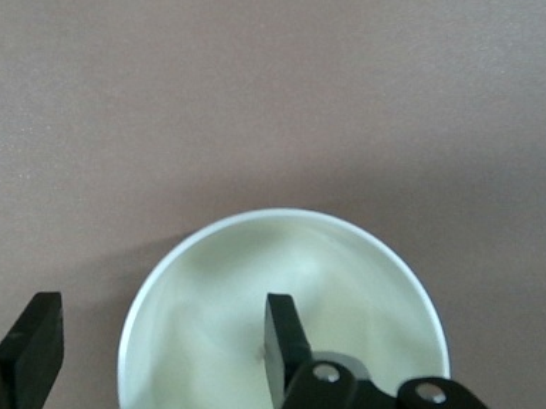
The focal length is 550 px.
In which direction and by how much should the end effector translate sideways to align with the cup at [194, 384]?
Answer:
Right 0.4 inches.
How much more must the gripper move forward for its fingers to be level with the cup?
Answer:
Roughly 0.9 inches.
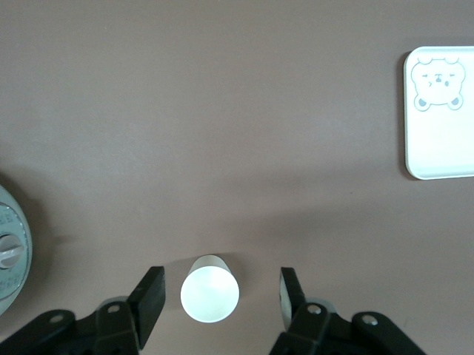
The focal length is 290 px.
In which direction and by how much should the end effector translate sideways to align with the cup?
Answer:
Left 1.1 inches.
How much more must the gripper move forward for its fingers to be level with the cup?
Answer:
Roughly 7.8 inches.
